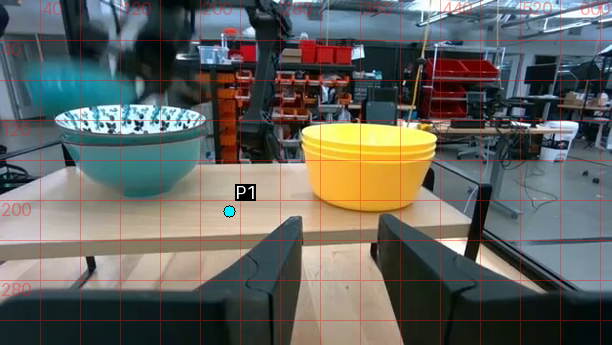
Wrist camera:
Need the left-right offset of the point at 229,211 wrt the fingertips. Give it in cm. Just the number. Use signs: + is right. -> -7.7
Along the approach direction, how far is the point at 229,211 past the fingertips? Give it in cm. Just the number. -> 13.5
